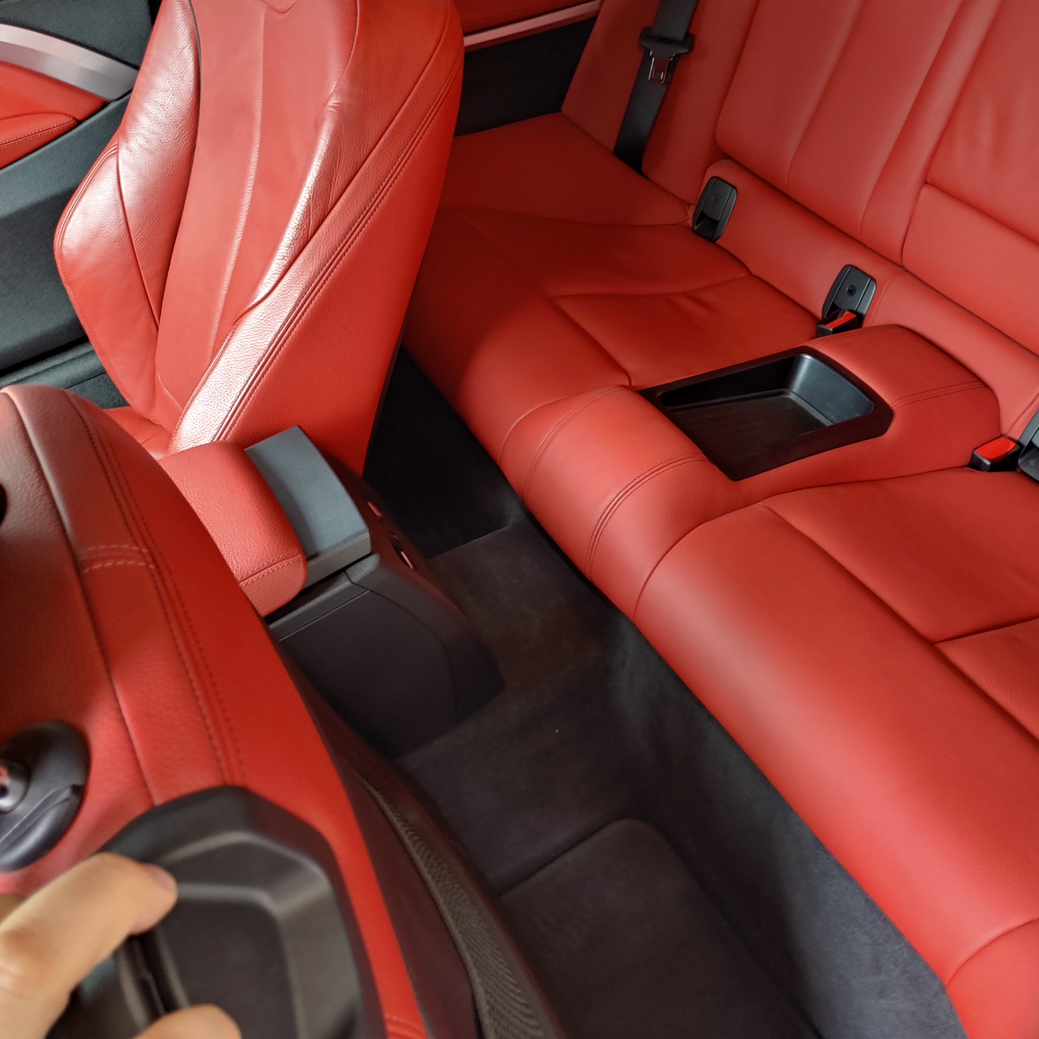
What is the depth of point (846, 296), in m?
1.335
